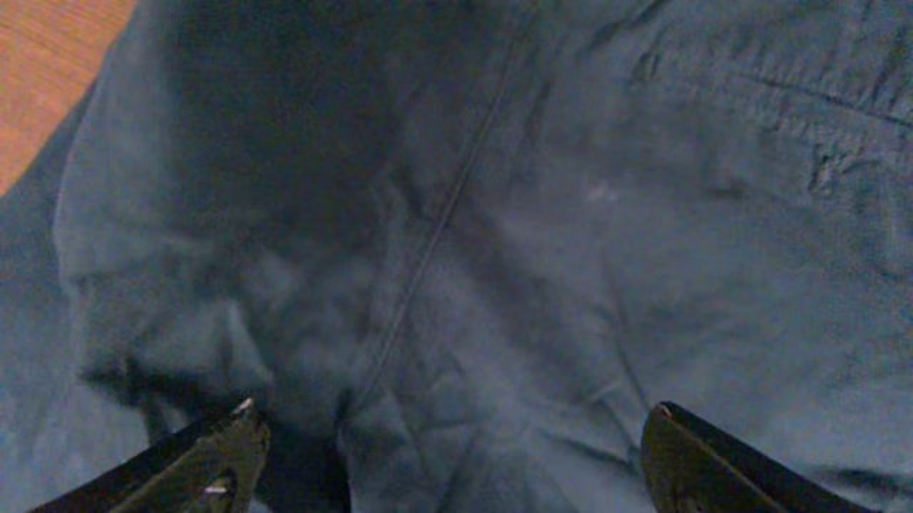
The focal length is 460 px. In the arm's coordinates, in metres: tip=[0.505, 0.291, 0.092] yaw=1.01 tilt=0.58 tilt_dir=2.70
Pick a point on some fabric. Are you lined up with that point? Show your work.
Fabric: at (464, 225)
Going straight down, the gripper lands at: (471, 373)
Offset right in the image: about -0.002 m
Offset up in the image: about 0.062 m
Image right, in the arm's axes = (cos(yaw), sin(yaw)) = (cos(1.01), sin(1.01)) = (0.532, 0.847)
Image up, in the arm's axes = (-sin(yaw), cos(yaw)) = (-0.847, 0.532)
Move = offset right * image right + offset up * image up = -0.002 * (0.532, 0.847) + 0.062 * (-0.847, 0.532) = (-0.054, 0.031) m
Goal = tip + move = (0.505, 0.291) + (-0.054, 0.031) = (0.451, 0.322) m
Length of the move = sqrt((-0.054)^2 + 0.031^2) = 0.062 m
Lined up (within 0.02 m)? 0.062 >= 0.02, so no
